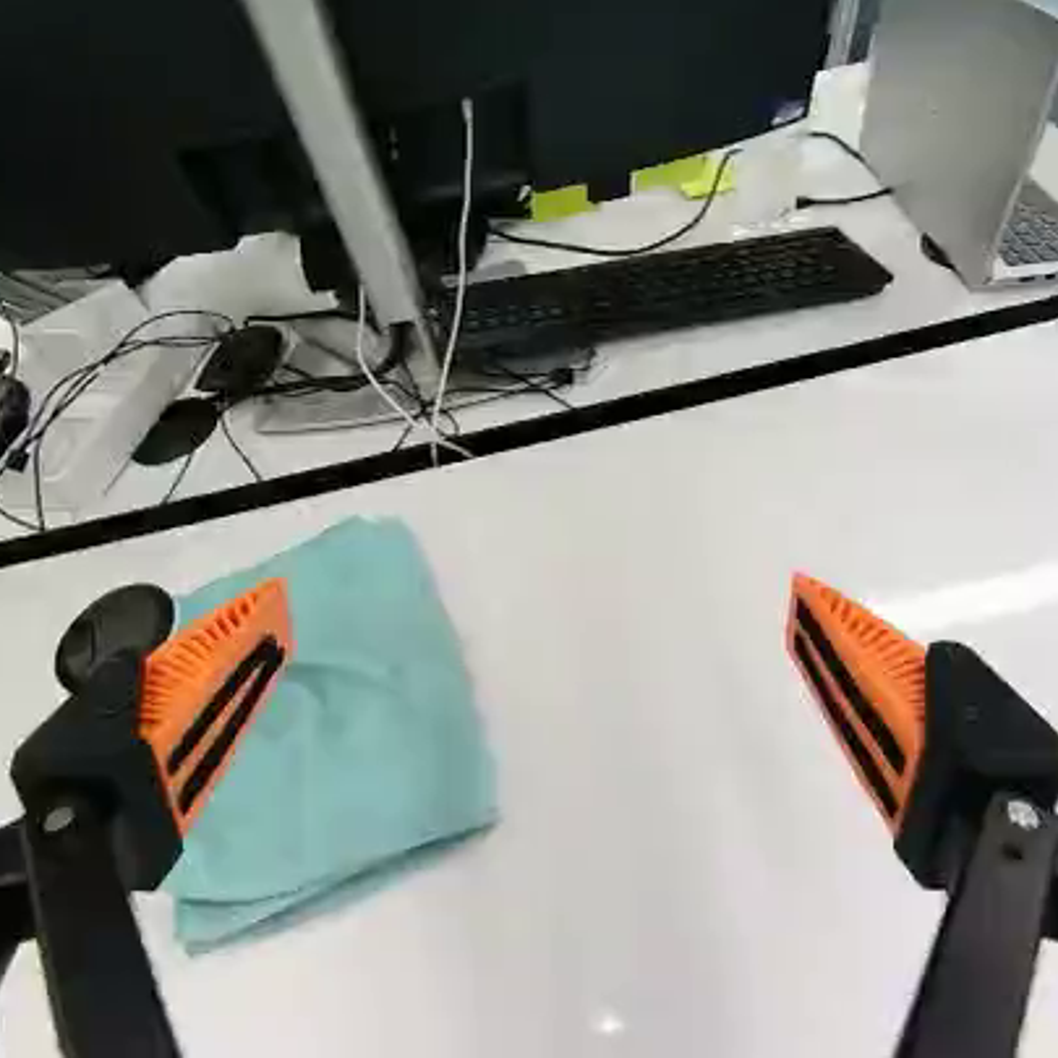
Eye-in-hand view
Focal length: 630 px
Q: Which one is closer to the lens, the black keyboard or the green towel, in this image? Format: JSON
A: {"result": "green towel"}
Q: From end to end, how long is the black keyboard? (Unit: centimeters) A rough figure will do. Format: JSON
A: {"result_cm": 40}
